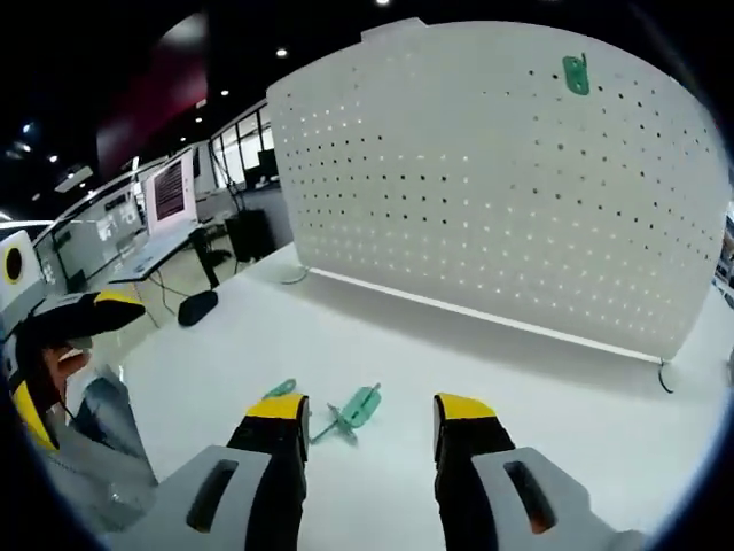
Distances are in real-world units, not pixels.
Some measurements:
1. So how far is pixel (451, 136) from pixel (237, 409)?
37.9cm
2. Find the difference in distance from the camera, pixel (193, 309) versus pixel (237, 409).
14.3cm
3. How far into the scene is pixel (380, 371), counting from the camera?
25.6cm
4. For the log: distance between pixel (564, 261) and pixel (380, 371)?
24.3cm
